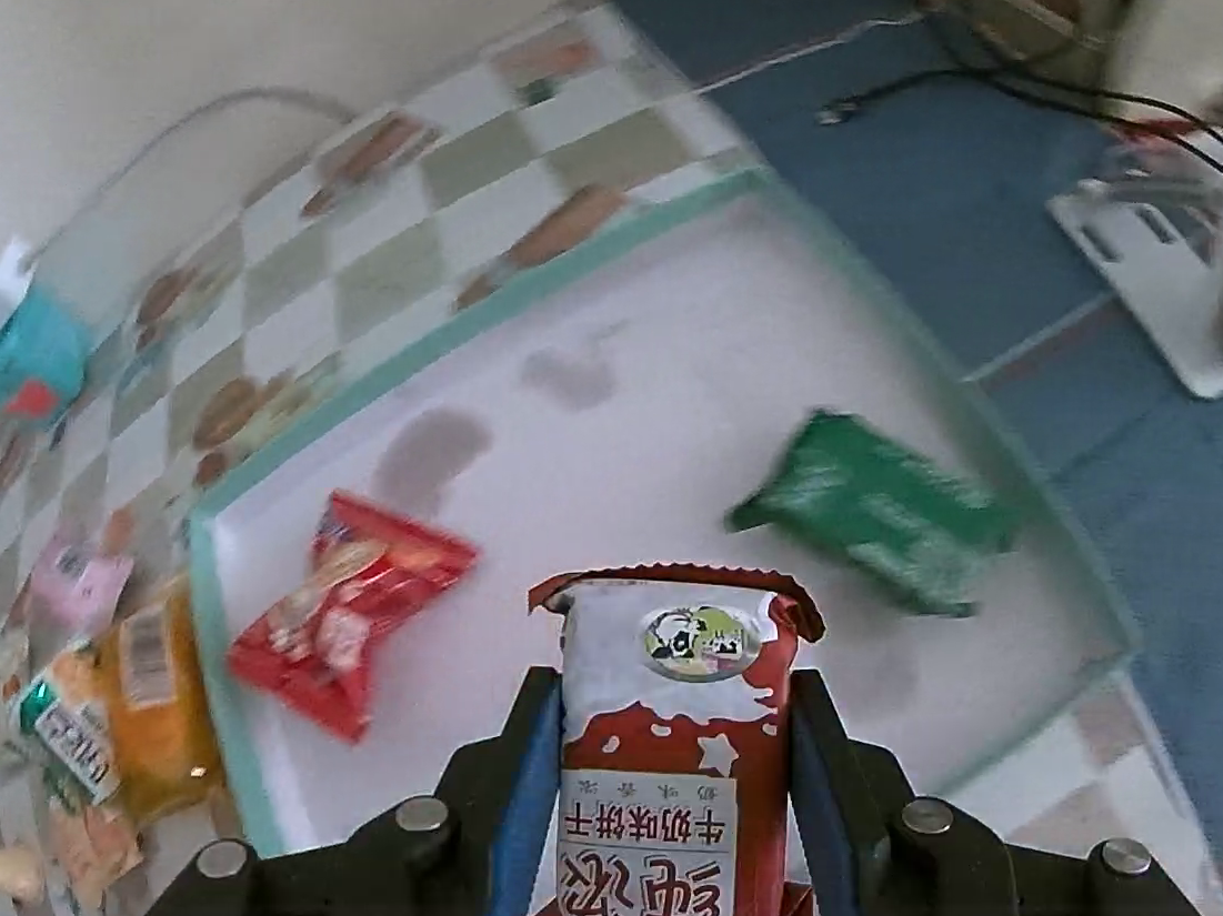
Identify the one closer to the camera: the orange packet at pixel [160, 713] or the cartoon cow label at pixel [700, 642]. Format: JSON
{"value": "cartoon cow label"}
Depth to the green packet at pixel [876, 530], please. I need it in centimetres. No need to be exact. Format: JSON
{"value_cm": 19}
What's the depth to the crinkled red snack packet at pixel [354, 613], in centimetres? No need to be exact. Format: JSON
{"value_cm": 21}
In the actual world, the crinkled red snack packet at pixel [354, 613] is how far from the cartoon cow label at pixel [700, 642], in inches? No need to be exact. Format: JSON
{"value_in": 6}
